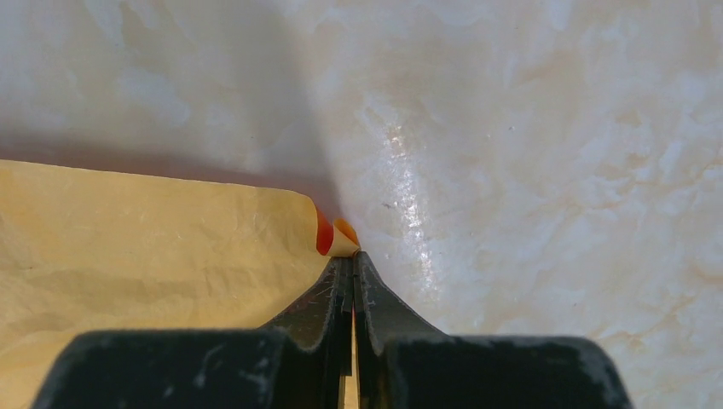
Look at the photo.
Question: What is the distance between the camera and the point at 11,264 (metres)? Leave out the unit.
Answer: 0.132

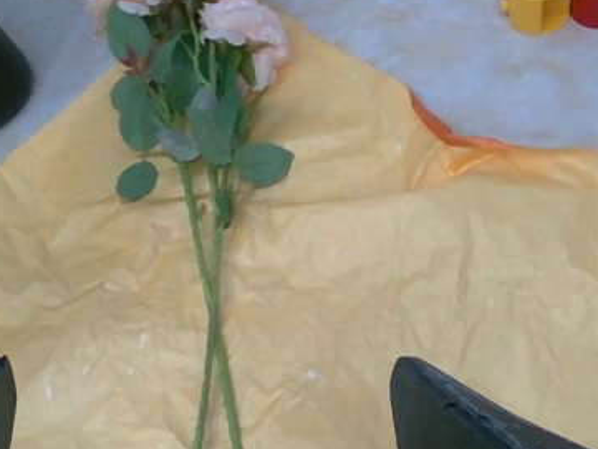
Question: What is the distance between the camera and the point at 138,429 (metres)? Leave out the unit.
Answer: 0.415

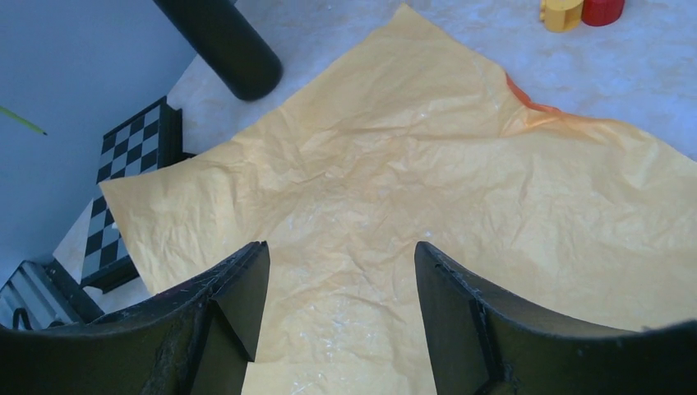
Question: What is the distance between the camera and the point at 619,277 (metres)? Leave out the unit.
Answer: 0.288

